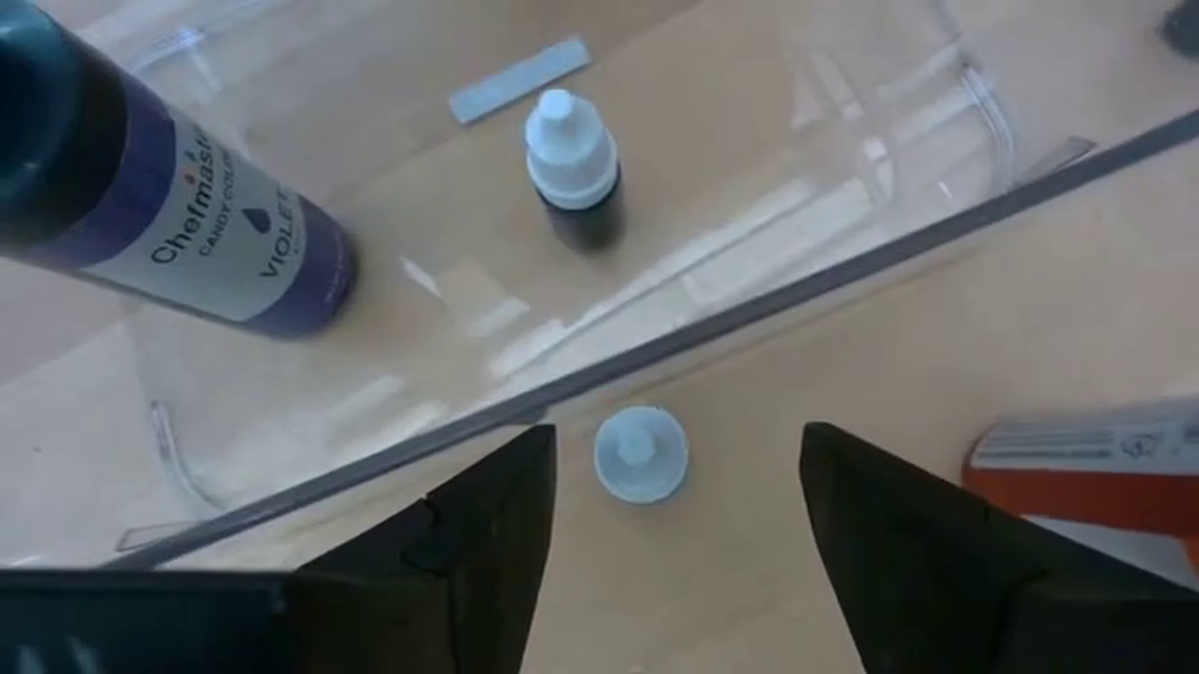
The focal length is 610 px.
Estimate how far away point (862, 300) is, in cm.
14.9
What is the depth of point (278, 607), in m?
0.043
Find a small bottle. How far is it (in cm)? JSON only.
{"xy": [572, 158], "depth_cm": 11.3}
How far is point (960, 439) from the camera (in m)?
0.141
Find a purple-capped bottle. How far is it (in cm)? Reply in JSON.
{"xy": [139, 208], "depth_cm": 9.3}
